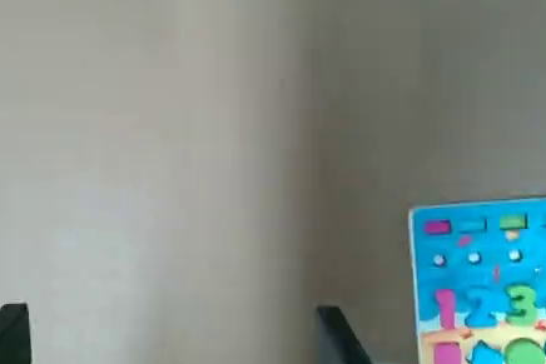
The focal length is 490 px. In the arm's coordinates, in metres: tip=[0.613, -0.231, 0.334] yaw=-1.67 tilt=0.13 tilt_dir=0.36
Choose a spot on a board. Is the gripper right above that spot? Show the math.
Board: pixel (506, 293)
Going straight down, the gripper lands at: (218, 203)
Offset right in the image ≈ 0.276 m
Offset up in the image ≈ -0.086 m
Image right, in the arm's axes = (cos(yaw), sin(yaw)) = (cos(-1.67), sin(-1.67)) = (-0.099, -0.995)
Image up, in the arm's axes = (-sin(yaw), cos(yaw)) = (0.995, -0.099)
Move = offset right × image right + offset up × image up = 0.276 × (-0.099, -0.995) + (-0.086) × (0.995, -0.099) = (-0.113, -0.266) m
Target = tip + move = (0.613, -0.231) + (-0.113, -0.266) = (0.500, -0.497) m
Length of the move = √((-0.113)² + (-0.266)²) = 0.289 m
Lined up (within 0.02 m)? 0.289 ≥ 0.02, so no
